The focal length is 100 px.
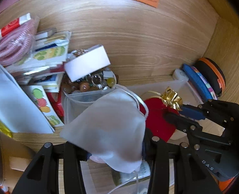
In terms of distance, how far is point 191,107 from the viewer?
12.0 cm

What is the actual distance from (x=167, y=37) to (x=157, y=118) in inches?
8.75

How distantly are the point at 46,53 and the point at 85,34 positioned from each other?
10.5 cm

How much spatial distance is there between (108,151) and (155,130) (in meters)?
0.082

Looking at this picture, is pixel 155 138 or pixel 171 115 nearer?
pixel 155 138

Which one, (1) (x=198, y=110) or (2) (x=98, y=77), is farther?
(2) (x=98, y=77)

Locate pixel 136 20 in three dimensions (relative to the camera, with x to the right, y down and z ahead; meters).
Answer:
(0.038, -0.163, 0.166)

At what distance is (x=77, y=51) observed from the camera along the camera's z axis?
164 millimetres

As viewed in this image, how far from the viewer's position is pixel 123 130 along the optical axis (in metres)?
0.089

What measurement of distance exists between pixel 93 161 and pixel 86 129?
3.86 inches

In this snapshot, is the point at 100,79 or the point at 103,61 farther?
the point at 100,79

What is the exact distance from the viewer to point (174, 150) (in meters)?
0.066

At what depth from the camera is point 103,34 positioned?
176 mm

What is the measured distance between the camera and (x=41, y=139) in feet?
0.467

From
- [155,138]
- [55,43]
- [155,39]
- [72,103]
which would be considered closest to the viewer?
[155,138]

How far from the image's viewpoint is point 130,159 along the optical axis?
7.7cm

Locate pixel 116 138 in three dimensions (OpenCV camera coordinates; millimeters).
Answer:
(-2, 37, 86)

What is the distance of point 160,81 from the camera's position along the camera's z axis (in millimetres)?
310

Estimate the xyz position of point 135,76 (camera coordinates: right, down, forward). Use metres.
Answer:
(0.050, -0.061, 0.296)

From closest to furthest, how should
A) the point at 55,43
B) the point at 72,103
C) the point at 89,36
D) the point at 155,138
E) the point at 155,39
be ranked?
the point at 155,138
the point at 55,43
the point at 72,103
the point at 89,36
the point at 155,39

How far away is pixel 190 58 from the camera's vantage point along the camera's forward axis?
0.299 metres

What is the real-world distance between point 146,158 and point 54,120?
0.159m

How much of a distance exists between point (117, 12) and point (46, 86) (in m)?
0.182
